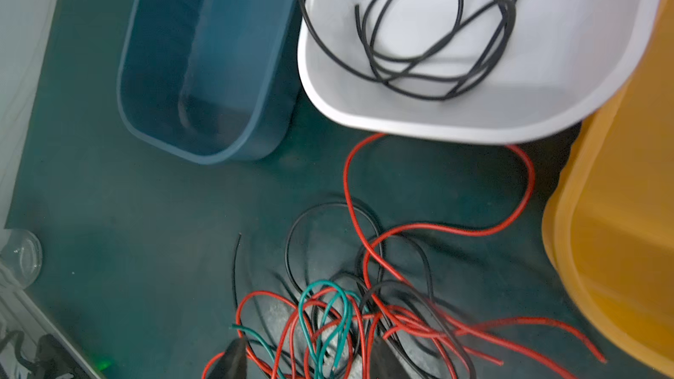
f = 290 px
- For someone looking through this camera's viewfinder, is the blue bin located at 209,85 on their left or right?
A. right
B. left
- B.
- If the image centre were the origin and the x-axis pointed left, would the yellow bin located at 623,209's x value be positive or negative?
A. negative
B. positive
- A.
